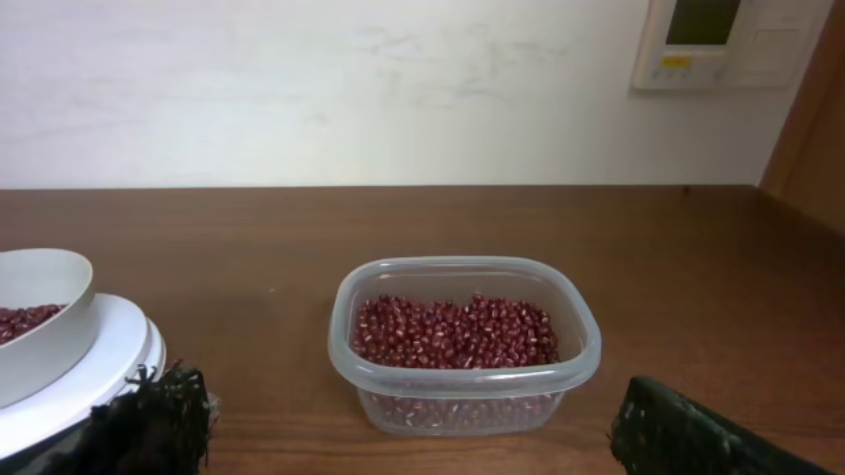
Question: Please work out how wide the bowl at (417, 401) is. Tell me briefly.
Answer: 15.3 centimetres wide.

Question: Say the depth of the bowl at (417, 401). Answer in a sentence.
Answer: Its depth is about 24.1 centimetres.

